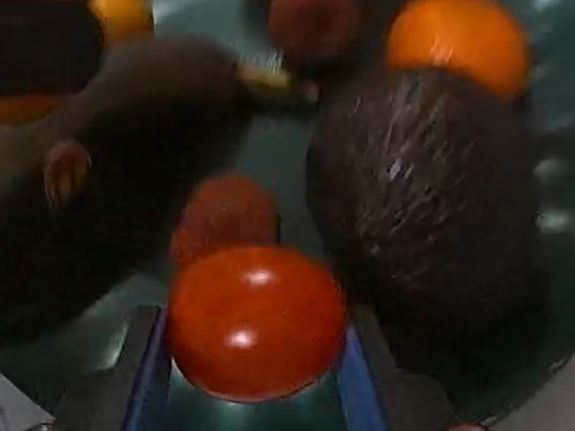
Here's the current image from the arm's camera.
So how far away from us is the red tomato at column 252, row 317 in this picture?
11.1cm
Would you mind estimating how wide the dark avocado at column 421, row 167 is?
5.6cm
The red tomato at column 252, row 317 less wide than 2cm?
no
